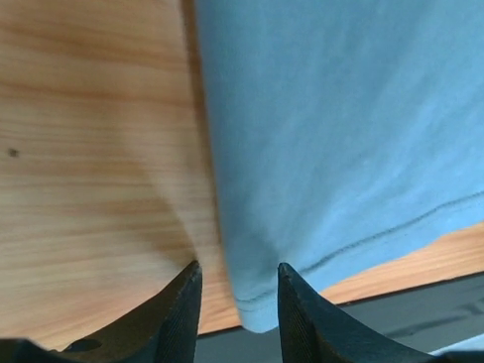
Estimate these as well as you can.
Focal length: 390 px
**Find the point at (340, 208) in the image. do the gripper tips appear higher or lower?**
lower

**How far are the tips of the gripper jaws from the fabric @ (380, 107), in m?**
0.077 m

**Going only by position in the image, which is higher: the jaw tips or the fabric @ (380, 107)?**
the fabric @ (380, 107)

